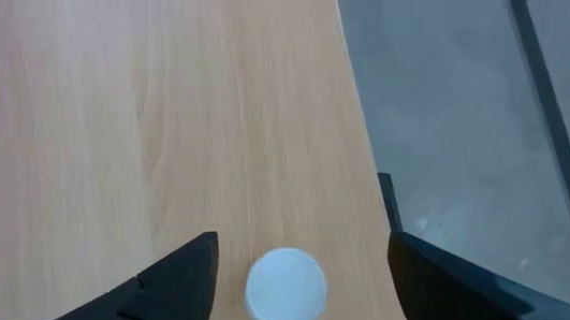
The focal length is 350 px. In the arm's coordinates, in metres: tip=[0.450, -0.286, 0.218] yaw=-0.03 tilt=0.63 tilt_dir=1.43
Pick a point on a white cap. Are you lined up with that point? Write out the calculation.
White cap: at (287, 290)
Where the gripper would land, going straight down: (308, 251)
Gap right in the picture ≈ -0.008 m
Gap up in the picture ≈ -0.012 m
Picture right, in the arm's axes = (cos(yaw), sin(yaw)) = (cos(-0.03), sin(-0.03)) = (1.000, -0.030)
Picture up, in the arm's axes = (-sin(yaw), cos(yaw)) = (0.030, 1.000)
Move = gap right * picture right + gap up * picture up = -0.008 * (1.000, -0.030) + (-0.012) * (0.030, 1.000) = (-0.008, -0.012) m
New position = tip + move = (0.450, -0.286) + (-0.008, -0.012) = (0.442, -0.298) m
Length of the move = sqrt((-0.008)^2 + (-0.012)^2) = 0.014 m
Lined up (within 0.02 m)? 0.014 < 0.02, so yes
